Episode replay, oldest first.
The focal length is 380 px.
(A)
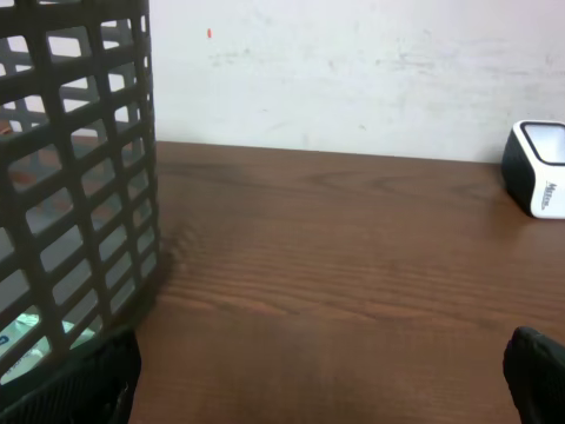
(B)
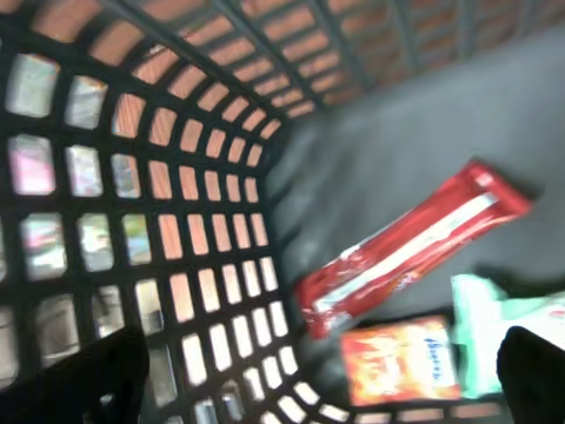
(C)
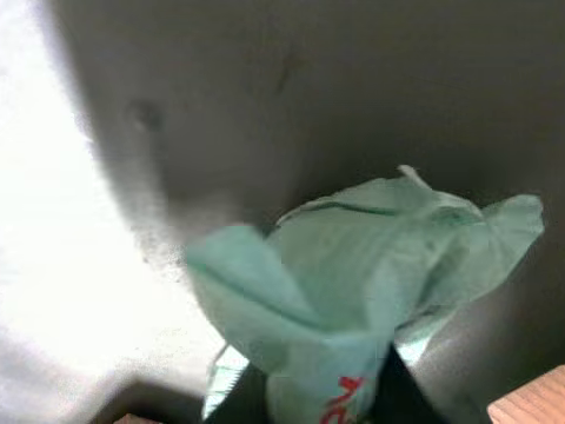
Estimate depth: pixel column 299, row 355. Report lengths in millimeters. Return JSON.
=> {"value_mm": 70}
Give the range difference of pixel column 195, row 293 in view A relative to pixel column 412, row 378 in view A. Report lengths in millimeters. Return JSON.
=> {"value_mm": 81}
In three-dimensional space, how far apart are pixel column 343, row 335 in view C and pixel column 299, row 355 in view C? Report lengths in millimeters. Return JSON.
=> {"value_mm": 9}
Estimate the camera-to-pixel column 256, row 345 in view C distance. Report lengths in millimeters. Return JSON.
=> {"value_mm": 75}
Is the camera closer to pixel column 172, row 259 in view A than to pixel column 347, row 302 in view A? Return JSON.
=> {"value": false}
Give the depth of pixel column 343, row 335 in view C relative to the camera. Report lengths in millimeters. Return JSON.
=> {"value_mm": 70}
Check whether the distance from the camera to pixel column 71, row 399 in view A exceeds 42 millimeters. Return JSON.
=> {"value": true}
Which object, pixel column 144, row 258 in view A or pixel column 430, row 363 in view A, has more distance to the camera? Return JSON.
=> {"value": "pixel column 144, row 258 in view A"}
